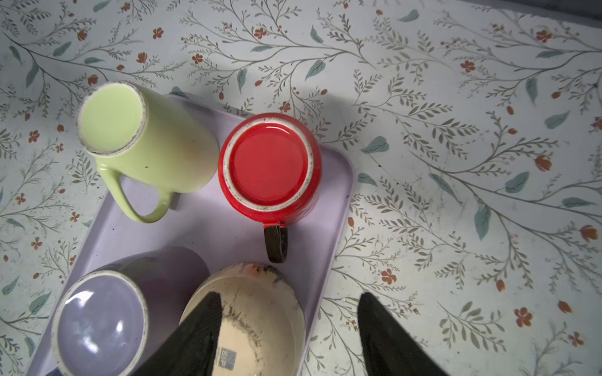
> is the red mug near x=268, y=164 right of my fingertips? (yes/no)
No
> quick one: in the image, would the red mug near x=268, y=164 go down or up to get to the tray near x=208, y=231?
down
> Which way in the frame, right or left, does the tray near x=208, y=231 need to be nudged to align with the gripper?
right
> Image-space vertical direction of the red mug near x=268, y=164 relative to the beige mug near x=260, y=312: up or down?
up
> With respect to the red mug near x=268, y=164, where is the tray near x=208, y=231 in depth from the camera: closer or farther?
farther
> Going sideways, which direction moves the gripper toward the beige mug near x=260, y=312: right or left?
left
